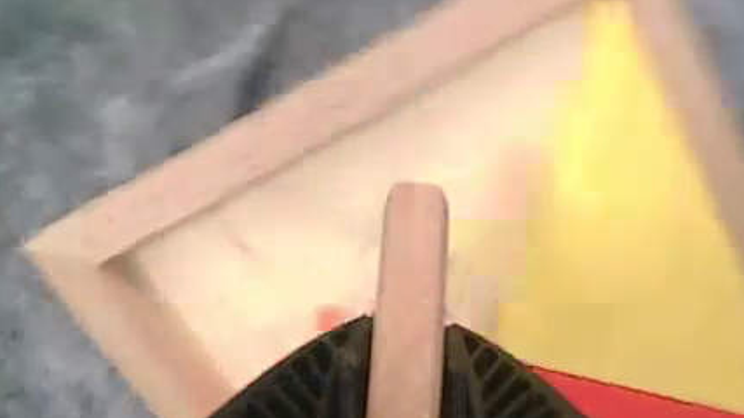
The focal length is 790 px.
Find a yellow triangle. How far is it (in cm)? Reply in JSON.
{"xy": [635, 293], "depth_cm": 15.4}
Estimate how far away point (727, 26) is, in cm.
14.8
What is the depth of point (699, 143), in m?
0.146
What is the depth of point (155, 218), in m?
0.146
